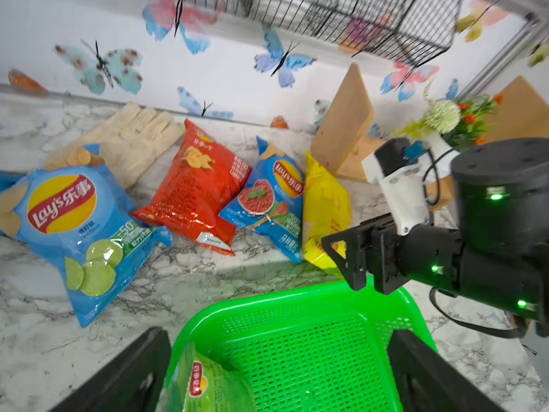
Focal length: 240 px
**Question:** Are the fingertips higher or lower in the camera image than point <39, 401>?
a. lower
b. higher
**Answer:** b.

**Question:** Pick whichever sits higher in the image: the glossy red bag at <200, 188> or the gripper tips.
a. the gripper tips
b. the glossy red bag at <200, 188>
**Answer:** b.

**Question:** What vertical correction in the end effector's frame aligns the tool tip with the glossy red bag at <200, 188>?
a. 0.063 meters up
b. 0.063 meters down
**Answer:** b.

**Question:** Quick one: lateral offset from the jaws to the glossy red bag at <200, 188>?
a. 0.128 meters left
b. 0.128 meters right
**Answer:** a.

